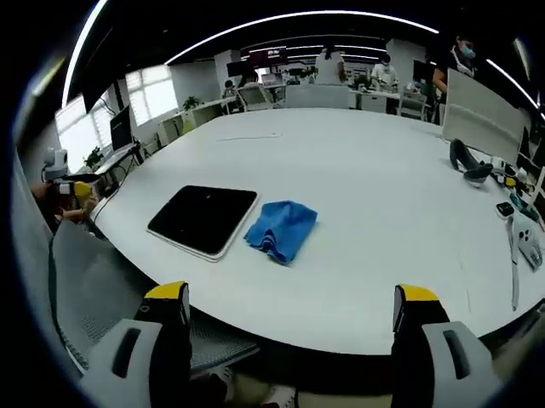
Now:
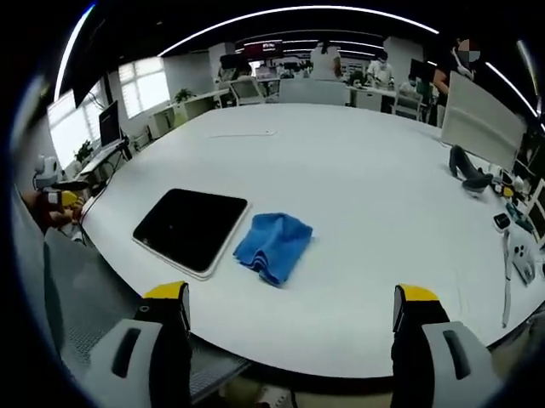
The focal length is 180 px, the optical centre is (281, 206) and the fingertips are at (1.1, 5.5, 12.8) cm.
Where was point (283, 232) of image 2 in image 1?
[289, 216]
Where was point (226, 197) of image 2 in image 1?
[237, 191]
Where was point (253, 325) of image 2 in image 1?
[260, 301]
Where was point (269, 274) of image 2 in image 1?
[277, 251]
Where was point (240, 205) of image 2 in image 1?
[250, 196]
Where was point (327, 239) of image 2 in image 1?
[330, 223]
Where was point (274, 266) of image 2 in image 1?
[282, 244]
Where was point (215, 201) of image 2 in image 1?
[227, 194]
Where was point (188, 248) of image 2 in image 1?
[201, 236]
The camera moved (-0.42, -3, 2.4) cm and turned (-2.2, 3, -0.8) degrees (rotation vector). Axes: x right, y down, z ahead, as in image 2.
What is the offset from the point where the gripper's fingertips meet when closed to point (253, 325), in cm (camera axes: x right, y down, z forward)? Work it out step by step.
In image 1: (260, 301)
Lens distortion: too large to triangulate
Depth ~ 17.2 cm
Right of the camera ~ -3.3 cm
Down from the camera ~ 13.7 cm
Offset = (right, down, depth) - fingertips = (-3.3, 13.7, 17.2) - (1.1, 5.5, 12.8) = (-4.4, 8.2, 4.4) cm
Between the fingers? no
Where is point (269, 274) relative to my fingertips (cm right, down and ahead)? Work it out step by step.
In image 1: (277, 251)
Lens distortion: small
Corrected for the turn = (277, 251) rotated by (2.2, -3, 0.8) degrees = (267, 244)
Shift in y = 244 - 274 = -30 px
Pixels from centre = 244 - 206 = 38 px
Depth = (focal length * move down - pixels from centre * move ahead) / shift = (180 * (-3) - 38 * 2.4) / (-30) = (-540 - 91.2) / (-30) = -631.2 / (-30) = 21.0 cm
Right of the camera ~ -1.5 cm
Down from the camera ~ 8.4 cm
Offset = (right, down, depth) - fingertips = (-1.5, 8.4, 21.0) - (1.1, 5.5, 12.8) = (-2.6, 2.9, 8.2) cm
Between the fingers? no
